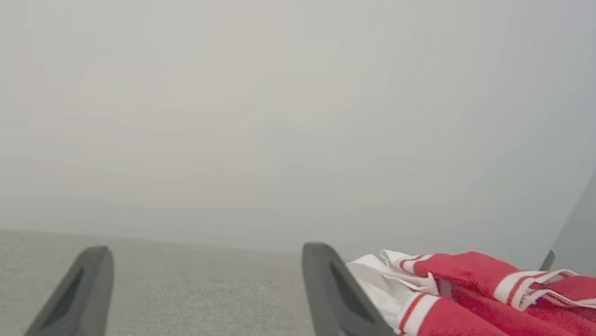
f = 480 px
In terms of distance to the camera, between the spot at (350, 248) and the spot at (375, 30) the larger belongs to the spot at (350, 248).
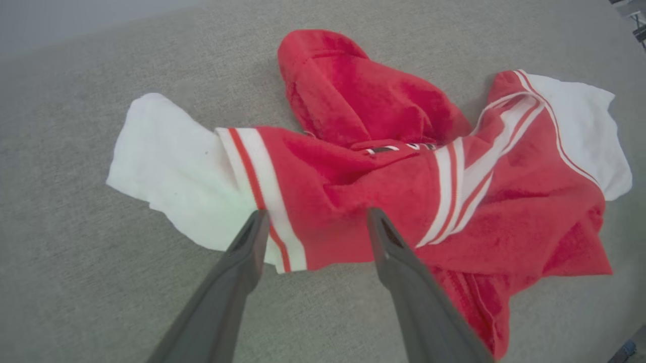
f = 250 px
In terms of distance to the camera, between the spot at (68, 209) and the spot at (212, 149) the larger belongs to the spot at (68, 209).
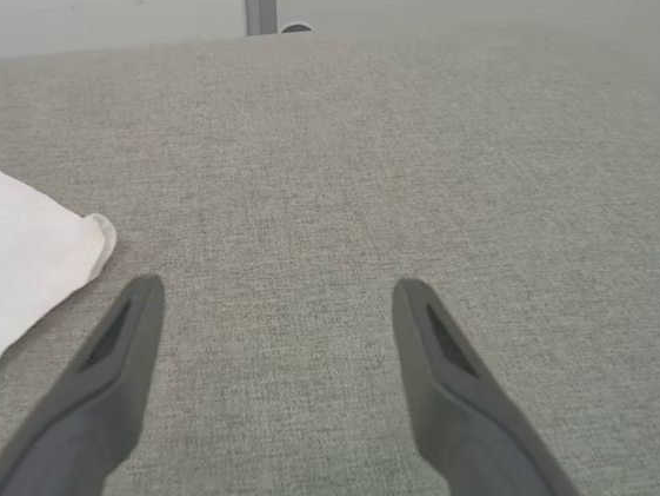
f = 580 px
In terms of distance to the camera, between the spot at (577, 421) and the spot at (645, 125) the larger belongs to the spot at (645, 125).
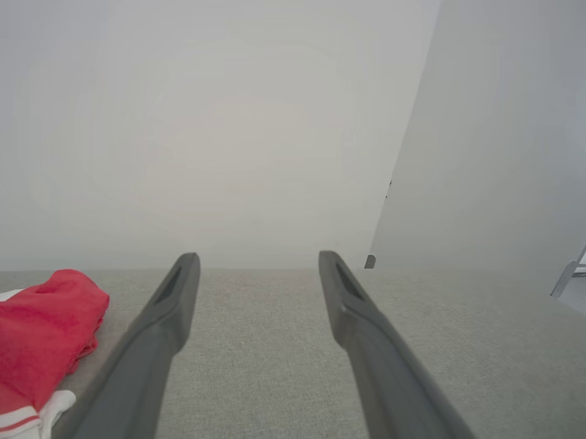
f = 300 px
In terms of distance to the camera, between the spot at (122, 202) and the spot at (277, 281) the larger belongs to the spot at (122, 202).
